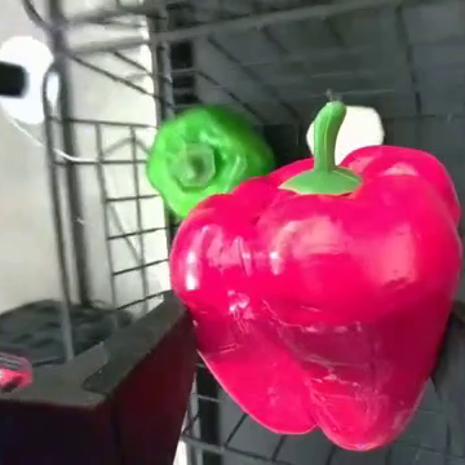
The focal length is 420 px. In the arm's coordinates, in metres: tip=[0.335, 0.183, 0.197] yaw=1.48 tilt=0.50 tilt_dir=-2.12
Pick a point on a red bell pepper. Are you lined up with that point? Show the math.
Red bell pepper: pixel (323, 291)
Going straight down, the gripper lands at: (312, 309)
Gap right in the picture ~ 0.013 m
Gap up in the picture ~ 0.012 m
Picture right, in the arm's axes = (cos(yaw), sin(yaw)) = (cos(1.48), sin(1.48)) = (0.091, 0.996)
Picture up, in the arm's axes = (-sin(yaw), cos(yaw)) = (-0.996, 0.091)
Move = gap right * picture right + gap up * picture up = 0.013 * (0.091, 0.996) + 0.012 * (-0.996, 0.091) = (-0.011, 0.014) m
New position = tip + move = (0.335, 0.183) + (-0.011, 0.014) = (0.324, 0.197) m
Distance to move = sqrt((-0.011)**2 + 0.014**2) = 0.018 m
Lined up (within 0.02 m)? 0.018 < 0.02, so yes
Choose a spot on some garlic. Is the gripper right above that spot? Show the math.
Garlic: pixel (358, 123)
Going straight down, the gripper lands at: (312, 309)
Gap right in the picture ~ -0.030 m (as if seen from straight overhead; perspective puts the point's pixel right of the landing spot)
Gap up in the picture ~ 0.067 m
Picture right, in the arm's axes = (cos(yaw), sin(yaw)) = (cos(1.48), sin(1.48)) = (0.091, 0.996)
Picture up, in the arm's axes = (-sin(yaw), cos(yaw)) = (-0.996, 0.091)
Move = gap right * picture right + gap up * picture up = -0.030 * (0.091, 0.996) + 0.067 * (-0.996, 0.091) = (-0.069, -0.024) m
New position = tip + move = (0.335, 0.183) + (-0.069, -0.024) = (0.266, 0.159) m
Distance to move = sqrt((-0.069)**2 + (-0.024)**2) = 0.073 m
Lined up (within 0.02 m)? 0.073 >= 0.02, so no
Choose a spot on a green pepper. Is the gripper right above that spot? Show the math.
Green pepper: pixel (206, 154)
Going straight down, the gripper lands at: (312, 309)
Gap right in the picture ~ -0.114 m
Gap up in the picture ~ 0.049 m
Picture right, in the arm's axes = (cos(yaw), sin(yaw)) = (cos(1.48), sin(1.48)) = (0.091, 0.996)
Picture up, in the arm's axes = (-sin(yaw), cos(yaw)) = (-0.996, 0.091)
Move = gap right * picture right + gap up * picture up = -0.114 * (0.091, 0.996) + 0.049 * (-0.996, 0.091) = (-0.059, -0.109) m
New position = tip + move = (0.335, 0.183) + (-0.059, -0.109) = (0.276, 0.074) m
Distance to move = sqrt((-0.059)**2 + (-0.109)**2) = 0.124 m
Lined up (within 0.02 m)? 0.124 >= 0.02, so no
